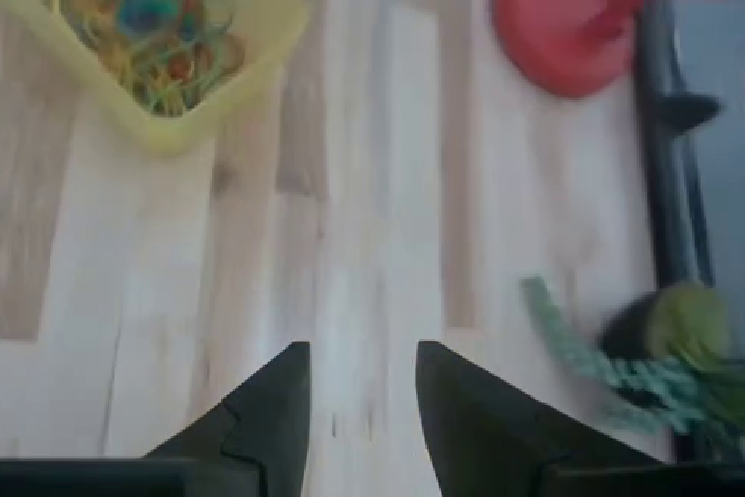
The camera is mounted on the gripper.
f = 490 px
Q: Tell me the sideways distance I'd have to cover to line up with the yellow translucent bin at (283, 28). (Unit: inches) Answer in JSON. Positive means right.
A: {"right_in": -1.5}
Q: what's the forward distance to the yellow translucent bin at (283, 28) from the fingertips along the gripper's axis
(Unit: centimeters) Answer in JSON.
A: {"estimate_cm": 30.8}
